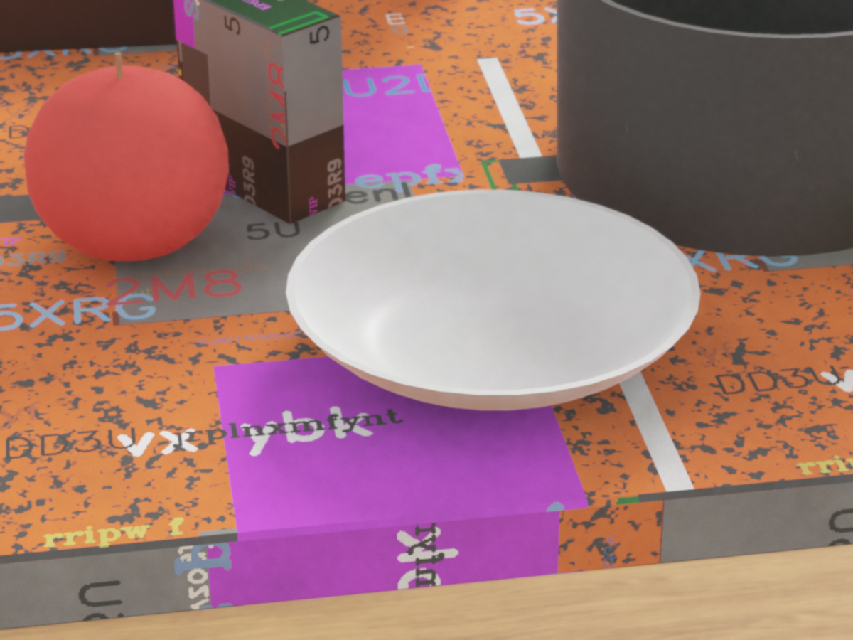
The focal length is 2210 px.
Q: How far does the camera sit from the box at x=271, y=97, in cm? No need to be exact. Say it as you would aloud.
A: eighty-eight centimetres
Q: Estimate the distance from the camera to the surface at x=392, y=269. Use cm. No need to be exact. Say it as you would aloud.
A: eighty-five centimetres
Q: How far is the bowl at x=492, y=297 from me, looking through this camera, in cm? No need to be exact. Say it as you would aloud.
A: eighty-four centimetres
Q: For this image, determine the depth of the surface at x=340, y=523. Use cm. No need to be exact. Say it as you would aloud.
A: seventy-three centimetres
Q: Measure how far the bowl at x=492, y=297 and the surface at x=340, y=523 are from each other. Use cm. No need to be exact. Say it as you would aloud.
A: fifteen centimetres
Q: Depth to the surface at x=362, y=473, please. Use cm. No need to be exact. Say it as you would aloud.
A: seventy-five centimetres
